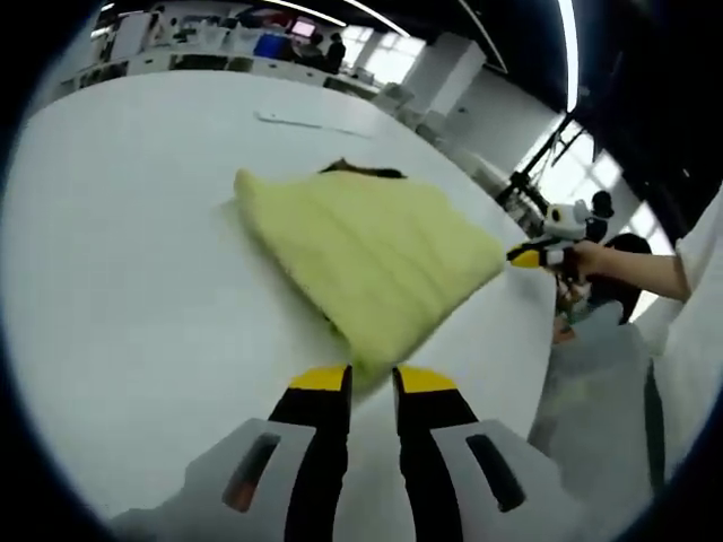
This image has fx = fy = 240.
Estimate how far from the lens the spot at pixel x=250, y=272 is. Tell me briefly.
0.149m from the camera.

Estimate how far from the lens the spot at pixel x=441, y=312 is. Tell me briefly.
0.187m from the camera.

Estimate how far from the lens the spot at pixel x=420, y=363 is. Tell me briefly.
0.167m from the camera.

